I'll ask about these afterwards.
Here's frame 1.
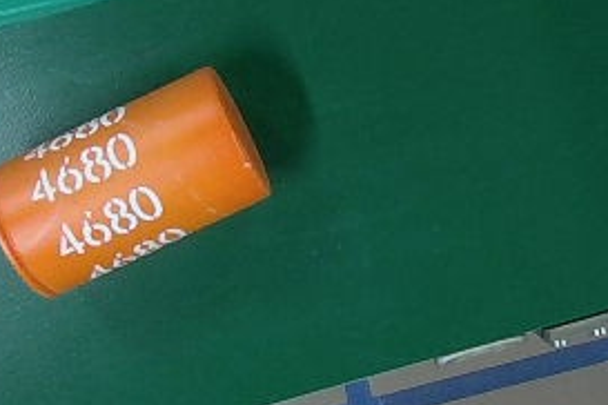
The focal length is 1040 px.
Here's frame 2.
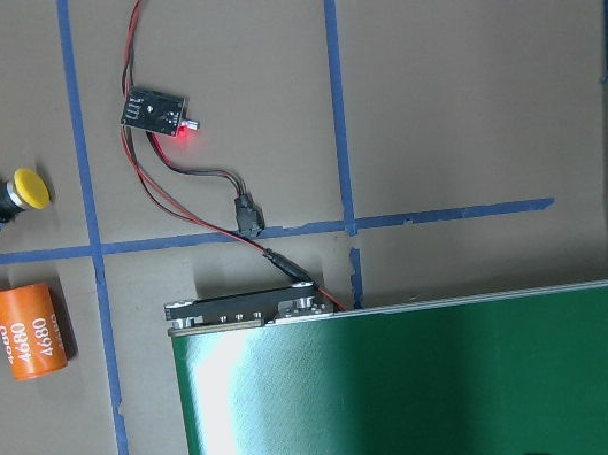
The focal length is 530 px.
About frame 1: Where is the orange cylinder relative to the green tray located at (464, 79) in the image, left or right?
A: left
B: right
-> A
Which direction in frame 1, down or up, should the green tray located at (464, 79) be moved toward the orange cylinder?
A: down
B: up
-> A
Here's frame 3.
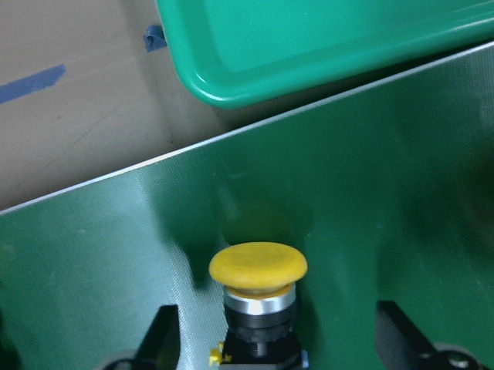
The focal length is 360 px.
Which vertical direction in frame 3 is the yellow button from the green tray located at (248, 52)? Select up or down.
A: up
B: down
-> B
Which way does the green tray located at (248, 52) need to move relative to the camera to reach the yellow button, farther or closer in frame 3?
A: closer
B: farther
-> A
